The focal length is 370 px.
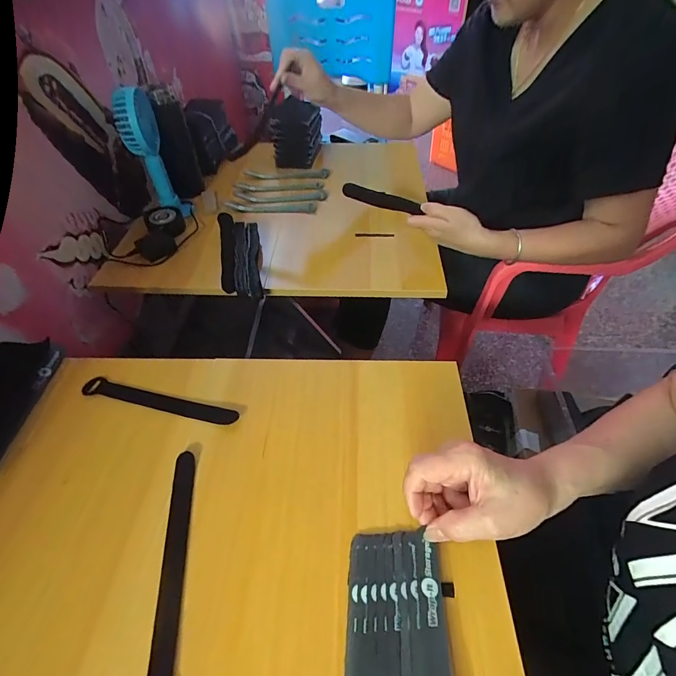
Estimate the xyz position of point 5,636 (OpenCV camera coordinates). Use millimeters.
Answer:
(-259, 232, 288)

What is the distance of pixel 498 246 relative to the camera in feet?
1.82

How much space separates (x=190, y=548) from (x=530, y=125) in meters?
0.68

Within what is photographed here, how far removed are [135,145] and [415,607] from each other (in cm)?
73.8

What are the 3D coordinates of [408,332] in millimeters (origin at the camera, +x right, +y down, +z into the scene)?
(249, -21, 1298)

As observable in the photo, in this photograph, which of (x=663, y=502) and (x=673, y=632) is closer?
(x=673, y=632)

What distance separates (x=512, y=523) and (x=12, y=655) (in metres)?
0.39

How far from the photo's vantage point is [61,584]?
313 mm

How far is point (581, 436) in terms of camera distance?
34.9 centimetres

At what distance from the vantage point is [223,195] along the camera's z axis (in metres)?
0.78

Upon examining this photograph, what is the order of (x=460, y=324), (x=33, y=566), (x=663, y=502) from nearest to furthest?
(x=663, y=502), (x=33, y=566), (x=460, y=324)

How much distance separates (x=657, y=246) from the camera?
61.4 centimetres

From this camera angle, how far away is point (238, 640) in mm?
276

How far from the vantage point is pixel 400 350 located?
3.930 ft

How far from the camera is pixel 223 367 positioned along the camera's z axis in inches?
17.74

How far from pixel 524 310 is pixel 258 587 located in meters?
0.71

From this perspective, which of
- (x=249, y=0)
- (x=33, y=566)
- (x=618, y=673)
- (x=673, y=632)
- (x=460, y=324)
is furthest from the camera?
(x=249, y=0)

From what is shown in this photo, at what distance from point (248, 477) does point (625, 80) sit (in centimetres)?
73.9

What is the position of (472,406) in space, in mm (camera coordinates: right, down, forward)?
(323, 164, 887)

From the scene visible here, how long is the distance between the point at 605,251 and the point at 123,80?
0.89m

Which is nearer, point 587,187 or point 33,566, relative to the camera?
point 33,566

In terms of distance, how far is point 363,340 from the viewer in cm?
87.8

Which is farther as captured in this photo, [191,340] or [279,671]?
[191,340]
